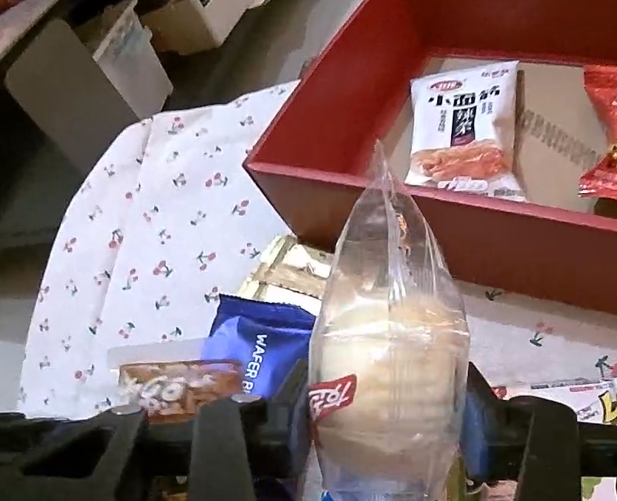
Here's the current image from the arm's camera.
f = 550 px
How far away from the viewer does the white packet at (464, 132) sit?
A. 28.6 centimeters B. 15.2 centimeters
A. 28.6 centimeters

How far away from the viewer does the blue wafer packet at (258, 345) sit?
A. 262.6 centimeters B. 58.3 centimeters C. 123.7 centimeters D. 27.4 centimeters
D. 27.4 centimeters

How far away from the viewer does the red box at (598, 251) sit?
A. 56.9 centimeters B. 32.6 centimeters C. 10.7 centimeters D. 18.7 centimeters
D. 18.7 centimeters

